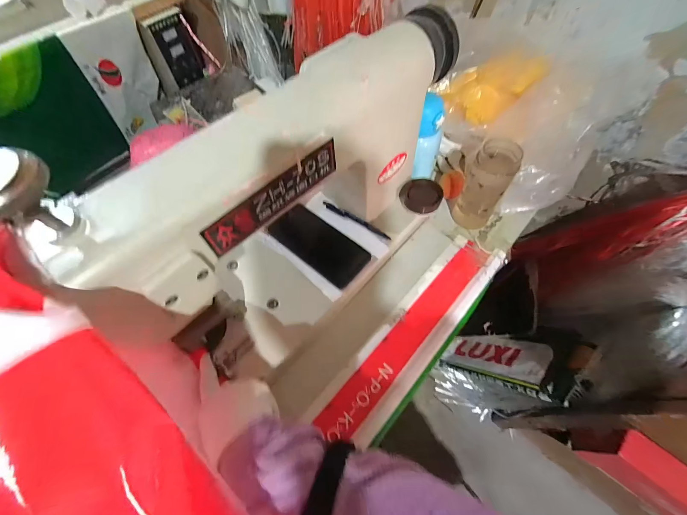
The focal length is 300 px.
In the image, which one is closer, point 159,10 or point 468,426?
point 468,426

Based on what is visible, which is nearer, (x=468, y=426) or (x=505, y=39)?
(x=505, y=39)

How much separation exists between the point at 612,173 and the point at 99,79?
168.8 centimetres

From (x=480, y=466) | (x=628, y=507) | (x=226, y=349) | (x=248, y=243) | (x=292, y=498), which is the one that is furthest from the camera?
(x=480, y=466)

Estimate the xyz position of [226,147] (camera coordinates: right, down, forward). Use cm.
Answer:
(-10.2, -9.6, 26.2)

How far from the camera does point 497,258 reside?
1.702ft

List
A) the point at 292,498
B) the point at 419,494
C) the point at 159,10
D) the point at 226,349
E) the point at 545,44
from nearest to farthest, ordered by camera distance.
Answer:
the point at 419,494 < the point at 292,498 < the point at 226,349 < the point at 545,44 < the point at 159,10

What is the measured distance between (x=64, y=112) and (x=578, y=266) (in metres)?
1.759

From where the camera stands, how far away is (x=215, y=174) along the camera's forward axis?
253mm

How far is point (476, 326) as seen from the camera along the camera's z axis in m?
1.017

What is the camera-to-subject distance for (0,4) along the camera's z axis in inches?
38.17

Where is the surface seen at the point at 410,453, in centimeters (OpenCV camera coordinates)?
(22.7, 66.2, 101.2)

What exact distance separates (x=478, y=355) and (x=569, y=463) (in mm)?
332

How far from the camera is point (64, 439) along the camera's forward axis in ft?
0.521

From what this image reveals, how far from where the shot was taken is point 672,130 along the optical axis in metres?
0.610

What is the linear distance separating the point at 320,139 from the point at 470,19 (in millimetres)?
669

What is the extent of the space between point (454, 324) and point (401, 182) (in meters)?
0.247

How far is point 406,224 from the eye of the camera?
1.654 feet

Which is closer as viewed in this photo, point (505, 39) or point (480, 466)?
point (505, 39)

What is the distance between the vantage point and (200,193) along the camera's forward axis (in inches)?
9.73

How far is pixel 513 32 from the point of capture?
66.3 centimetres

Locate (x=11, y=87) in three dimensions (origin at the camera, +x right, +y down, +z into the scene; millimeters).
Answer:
(-1040, -532, 938)

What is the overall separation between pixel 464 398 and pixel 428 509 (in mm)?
940
